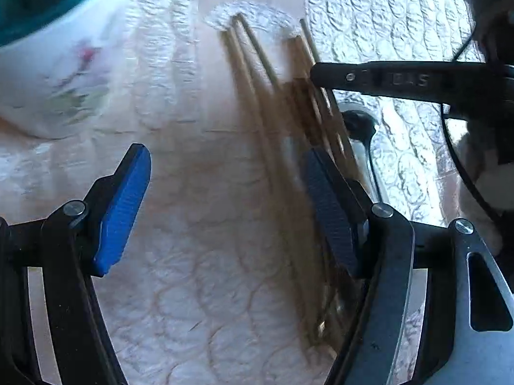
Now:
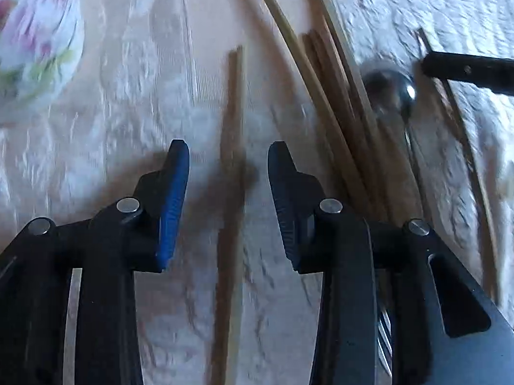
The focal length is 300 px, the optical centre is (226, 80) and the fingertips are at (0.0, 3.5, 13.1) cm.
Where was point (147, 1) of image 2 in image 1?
[168, 52]
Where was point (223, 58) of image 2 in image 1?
[226, 99]
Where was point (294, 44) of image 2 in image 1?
[278, 89]
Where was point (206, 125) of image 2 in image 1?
[212, 149]
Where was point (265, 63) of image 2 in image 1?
[257, 103]
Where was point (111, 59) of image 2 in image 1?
[141, 95]
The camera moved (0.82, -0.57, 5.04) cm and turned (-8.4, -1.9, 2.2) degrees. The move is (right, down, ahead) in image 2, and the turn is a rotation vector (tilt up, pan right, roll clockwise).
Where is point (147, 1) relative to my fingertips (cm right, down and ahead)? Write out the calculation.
Same point in image 1: (168, 52)
Lens distortion: too large to triangulate
Depth by eye: about 15.9 cm
Right of the camera: about -4.4 cm
Down from the camera: about -4.4 cm
Offset = (right, down, depth) - fingertips = (-4.4, -4.4, 15.9) - (0.0, 3.5, 13.1) = (-4.4, -7.9, 2.8) cm
Is that point where the fingertips would close? no
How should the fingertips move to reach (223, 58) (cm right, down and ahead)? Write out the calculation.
Same point in image 1: (226, 99)
Lens distortion: small
Without the rotation = (226, 99) rotated by (8.4, 1.9, -2.2) degrees = (236, 55)
Parallax in x = 236 - 223 = 13 px
Pixels from centre = 236 - 226 = 10 px
Depth = (focal length * move right - pixels from centre * move ahead) / parallax = (300 * 0.82 - 10 * 5.04) / 13 = (246 - 50.4) / 13 = 195.6 / 13 = 15.0 cm
Right of the camera = (x - centre x) * depth / focal length = (223 - 226) * 15.0 / 300 = -0.1 cm
Down from the camera = (y - centre y) * depth / focal length = (58 - 80) * 15.0 / 300 = -1.1 cm
Offset = (right, down, depth) - fingertips = (-0.1, -1.1, 15.0) - (0.0, 3.5, 13.1) = (-0.1, -4.6, 1.9) cm
Is that point where the fingertips would close? no
